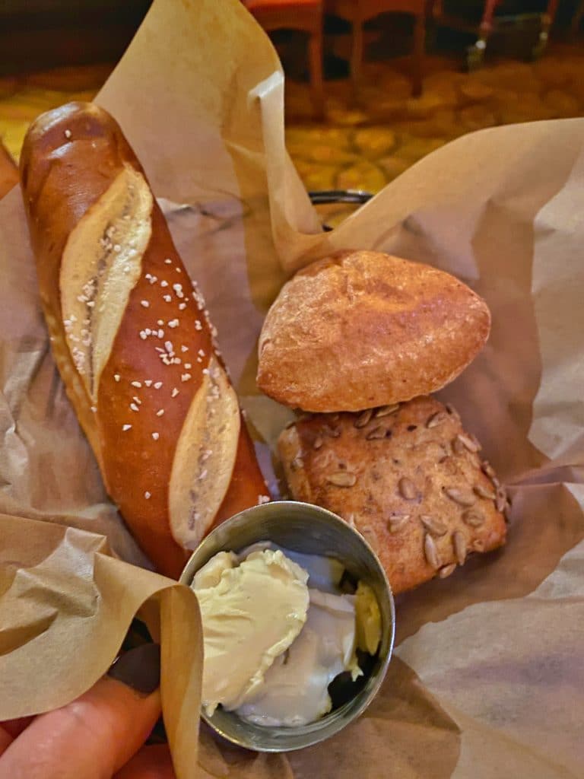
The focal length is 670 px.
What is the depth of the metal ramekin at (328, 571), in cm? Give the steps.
Edge pixels: (287, 500), (287, 752)
Physical size ≈ 7.2 cm
Size in the image = 752 − 500 = 252 px
Distance = focal length × physical size ÷ size in the image = 670 × 7.2 ÷ 252 = 19.1 cm
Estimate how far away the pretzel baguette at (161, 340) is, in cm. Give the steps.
Edge pixels: (42, 114), (209, 531)
Physical size ≈ 14.8 cm
Size in the image = √((209 − 42)² + (531 − 114)²) = 449 px
Distance = focal length × physical size ÷ size in the image = 670 × 14.8 ÷ 449 = 22.1 cm
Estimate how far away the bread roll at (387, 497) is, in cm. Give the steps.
Edge pixels: (288, 494), (506, 494)
Physical size ≈ 7.1 cm
Size in the image = 506 − 288 = 218 px
Distance = focal length × physical size ÷ size in the image = 670 × 7.1 ÷ 218 = 21.8 cm
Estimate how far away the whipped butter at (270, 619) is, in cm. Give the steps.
Edge pixels: (203, 635), (380, 635)
Physical size ≈ 4.9 cm
Size in the image = 380 − 203 = 177 px
Distance = focal length × physical size ÷ size in the image = 670 × 4.9 ÷ 177 = 18.5 cm
